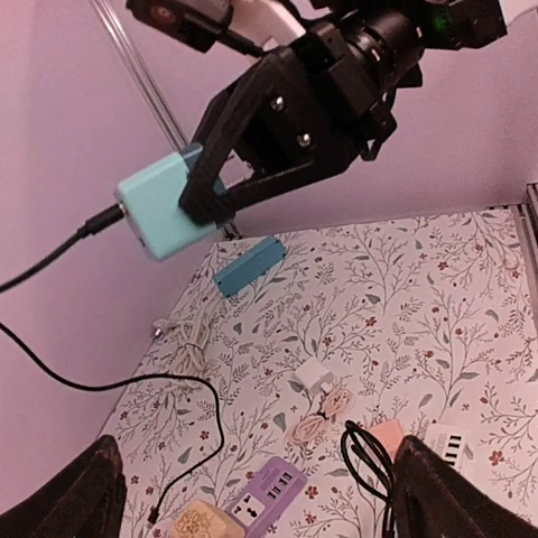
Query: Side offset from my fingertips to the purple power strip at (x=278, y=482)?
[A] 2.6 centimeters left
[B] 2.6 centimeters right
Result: B
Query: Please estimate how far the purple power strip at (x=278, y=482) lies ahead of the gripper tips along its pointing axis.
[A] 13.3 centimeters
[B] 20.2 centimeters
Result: B
